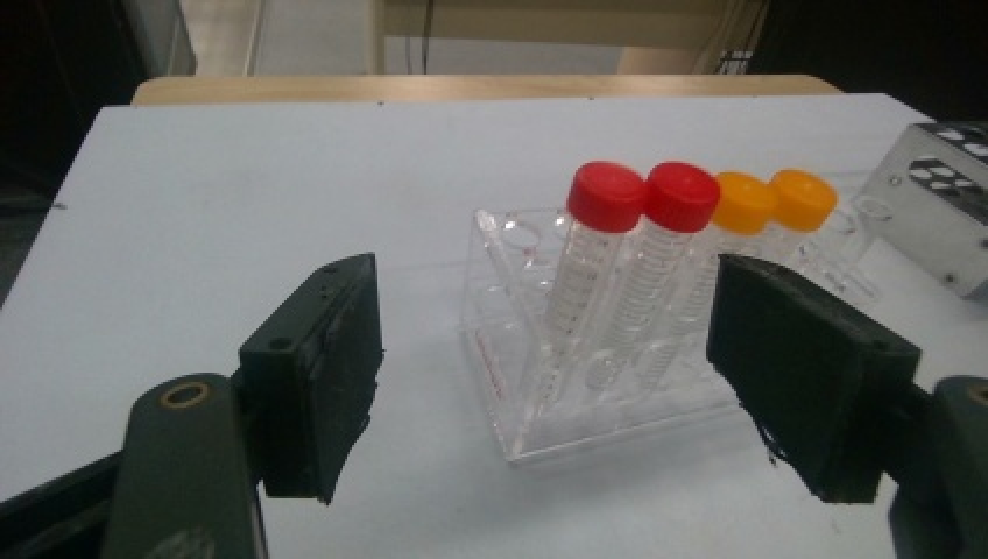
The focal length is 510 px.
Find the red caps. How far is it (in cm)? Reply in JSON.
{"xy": [641, 196], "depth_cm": 13.8}
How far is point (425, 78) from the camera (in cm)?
51.5
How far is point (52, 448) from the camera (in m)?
0.189
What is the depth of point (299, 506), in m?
0.186
